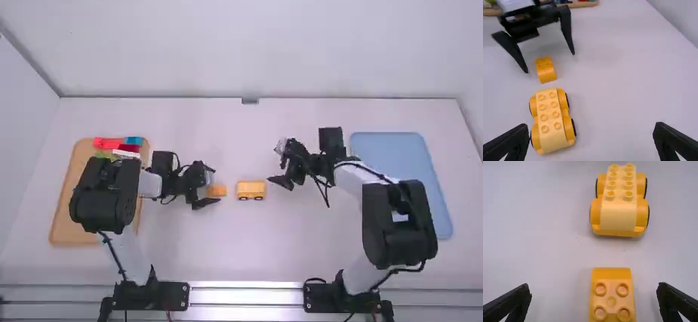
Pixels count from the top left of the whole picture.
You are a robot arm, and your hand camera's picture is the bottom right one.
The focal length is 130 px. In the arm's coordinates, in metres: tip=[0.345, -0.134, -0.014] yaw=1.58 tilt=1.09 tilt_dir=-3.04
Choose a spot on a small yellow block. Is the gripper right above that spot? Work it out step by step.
Small yellow block: pixel (611, 294)
Going straight down, the gripper lands at: (594, 291)
Gap right in the image ≈ 0.012 m
Gap up in the image ≈ -0.002 m
Image right, in the arm's axes = (cos(yaw), sin(yaw)) = (cos(1.58), sin(1.58)) = (-0.009, 1.000)
Image up, in the arm's axes = (-sin(yaw), cos(yaw)) = (-1.000, -0.009)
Move = gap right × image right + gap up × image up = 0.012 × (-0.009, 1.000) + (-0.002) × (-1.000, -0.009) = (0.002, 0.012) m
Goal = tip + move = (0.345, -0.134) + (0.002, 0.012) = (0.347, -0.122) m
Distance to move = √(0.002² + 0.012²) = 0.012 m
Lined up (within 0.02 m)? 0.012 < 0.02, so yes
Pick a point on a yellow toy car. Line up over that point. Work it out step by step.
Yellow toy car: pixel (619, 218)
Going straight down, the gripper lands at: (594, 291)
Gap right in the image ≈ 0.026 m
Gap up in the image ≈ 0.062 m
Image right, in the arm's axes = (cos(yaw), sin(yaw)) = (cos(1.58), sin(1.58)) = (-0.009, 1.000)
Image up, in the arm's axes = (-sin(yaw), cos(yaw)) = (-1.000, -0.009)
Move = gap right × image right + gap up × image up = 0.026 × (-0.009, 1.000) + 0.062 × (-1.000, -0.009) = (-0.062, 0.025) m
Goal = tip + move = (0.345, -0.134) + (-0.062, 0.025) = (0.283, -0.109) m
Distance to move = √((-0.062)² + 0.025²) = 0.067 m
Lined up before moving (within 0.02 m)? 0.067 ≥ 0.02, so no
